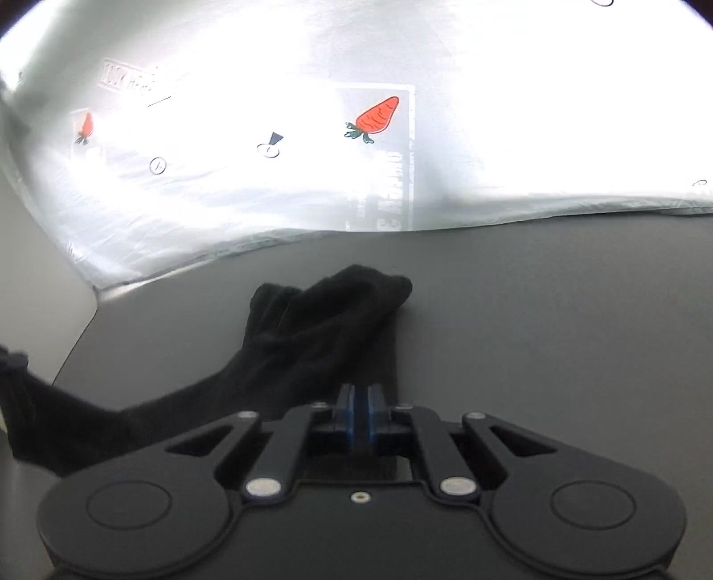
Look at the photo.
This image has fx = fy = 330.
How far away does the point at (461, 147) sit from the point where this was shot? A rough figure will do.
That's 0.32 meters.
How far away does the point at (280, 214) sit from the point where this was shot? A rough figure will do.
That's 0.45 meters.
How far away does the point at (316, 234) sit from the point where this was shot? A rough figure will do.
That's 0.46 meters.
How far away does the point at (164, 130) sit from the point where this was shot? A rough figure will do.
That's 0.34 meters.
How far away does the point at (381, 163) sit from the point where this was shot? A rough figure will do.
That's 0.36 meters.
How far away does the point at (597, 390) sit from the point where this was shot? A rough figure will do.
That's 0.22 meters.
